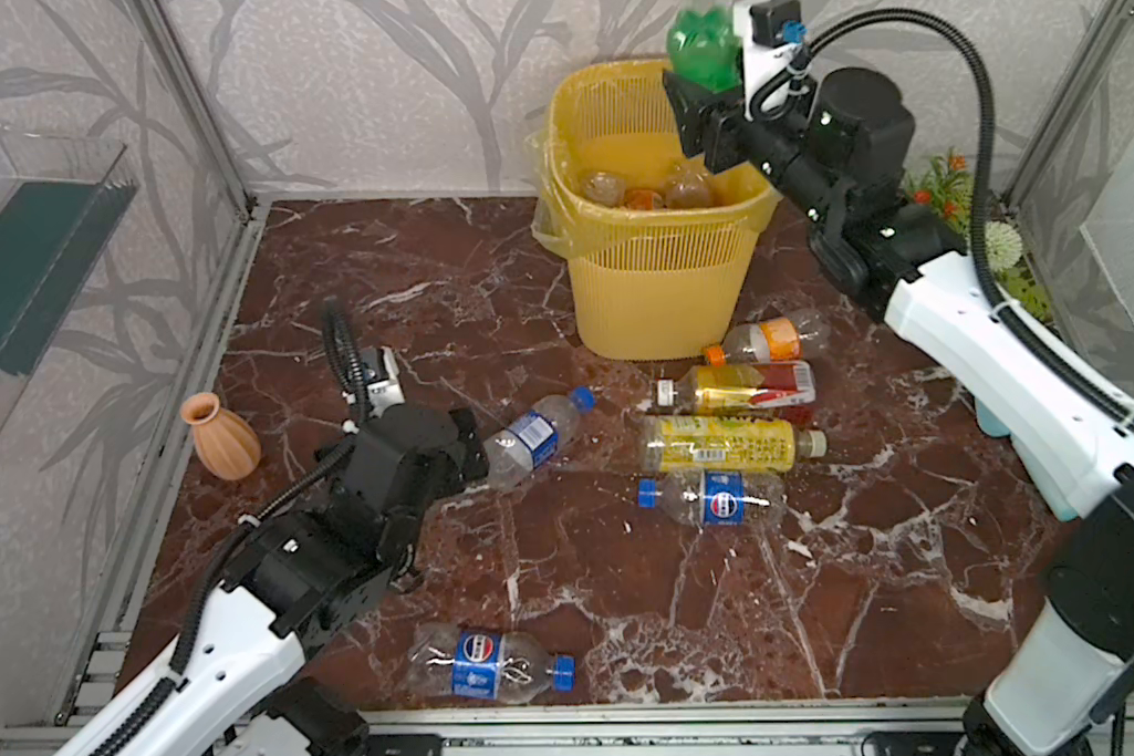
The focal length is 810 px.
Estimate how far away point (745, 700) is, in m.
0.804
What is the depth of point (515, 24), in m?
1.053
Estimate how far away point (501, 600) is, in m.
0.858
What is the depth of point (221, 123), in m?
1.147
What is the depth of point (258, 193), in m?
1.255
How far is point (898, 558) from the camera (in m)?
0.887
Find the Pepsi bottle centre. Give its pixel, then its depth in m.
(706, 499), 0.867 m
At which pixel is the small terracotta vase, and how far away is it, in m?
(226, 444), 0.887 m
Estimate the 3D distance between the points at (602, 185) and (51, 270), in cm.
58.7
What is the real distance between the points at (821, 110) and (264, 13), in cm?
76.9
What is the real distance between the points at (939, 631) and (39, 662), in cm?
92.6
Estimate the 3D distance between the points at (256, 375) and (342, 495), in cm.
52.8
